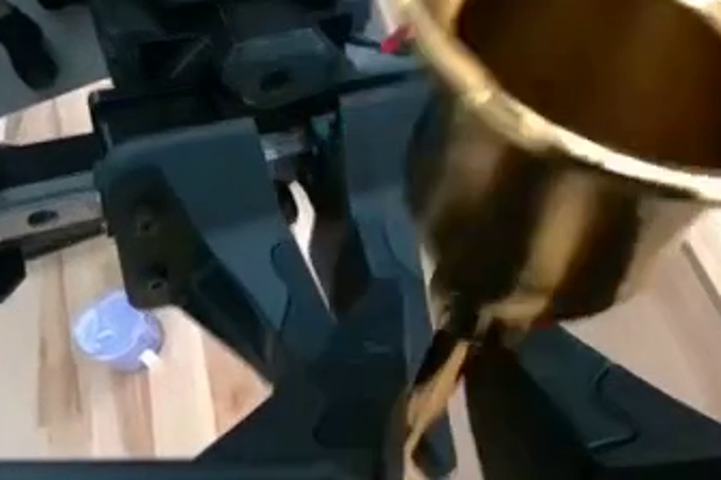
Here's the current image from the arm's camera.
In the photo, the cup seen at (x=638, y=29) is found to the right of the gripper.
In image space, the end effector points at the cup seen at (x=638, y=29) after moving up.
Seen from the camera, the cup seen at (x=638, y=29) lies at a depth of 9.3 cm.
